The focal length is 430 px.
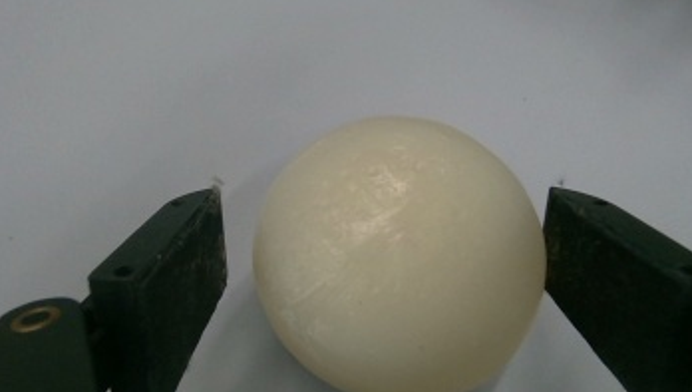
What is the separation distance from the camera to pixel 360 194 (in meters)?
0.098

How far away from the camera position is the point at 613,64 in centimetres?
16.2

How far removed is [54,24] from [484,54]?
0.549 feet

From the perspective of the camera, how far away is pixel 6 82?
0.501ft

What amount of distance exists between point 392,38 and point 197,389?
0.135 m

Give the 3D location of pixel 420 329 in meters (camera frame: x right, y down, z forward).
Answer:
(0.015, 0.026, 0.086)

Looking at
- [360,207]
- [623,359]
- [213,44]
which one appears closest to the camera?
[623,359]

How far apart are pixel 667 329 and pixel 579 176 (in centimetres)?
8.4

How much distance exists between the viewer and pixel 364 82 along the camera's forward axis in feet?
0.510

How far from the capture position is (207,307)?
0.085 m

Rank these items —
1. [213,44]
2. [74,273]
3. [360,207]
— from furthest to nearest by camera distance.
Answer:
[213,44], [74,273], [360,207]

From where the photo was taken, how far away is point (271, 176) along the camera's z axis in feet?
0.452

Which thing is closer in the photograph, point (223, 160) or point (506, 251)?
point (506, 251)

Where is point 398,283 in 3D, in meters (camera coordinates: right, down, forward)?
(0.011, 0.018, 0.088)

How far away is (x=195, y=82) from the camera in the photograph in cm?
15.4

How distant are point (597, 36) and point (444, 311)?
0.464 ft

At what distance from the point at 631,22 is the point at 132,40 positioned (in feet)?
0.644

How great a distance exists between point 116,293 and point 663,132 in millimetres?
171

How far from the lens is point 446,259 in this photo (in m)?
0.090

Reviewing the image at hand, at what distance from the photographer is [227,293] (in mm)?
121

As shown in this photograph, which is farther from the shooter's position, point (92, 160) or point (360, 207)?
point (92, 160)

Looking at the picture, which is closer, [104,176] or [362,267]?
[362,267]

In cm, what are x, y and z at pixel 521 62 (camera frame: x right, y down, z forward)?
(6.6, -5.0, 16.1)
